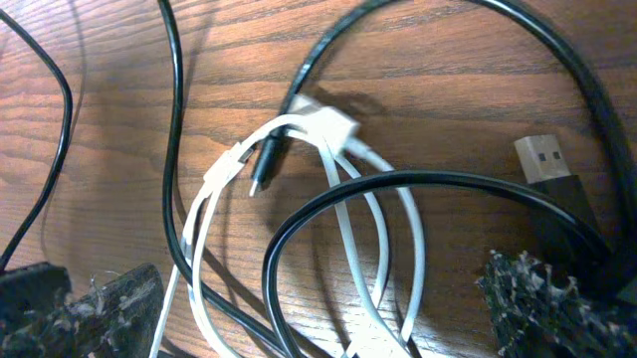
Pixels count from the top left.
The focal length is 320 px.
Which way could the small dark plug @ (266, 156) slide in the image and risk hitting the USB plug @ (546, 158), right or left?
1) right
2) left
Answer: 1
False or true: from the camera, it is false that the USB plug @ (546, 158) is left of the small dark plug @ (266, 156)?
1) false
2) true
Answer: 2
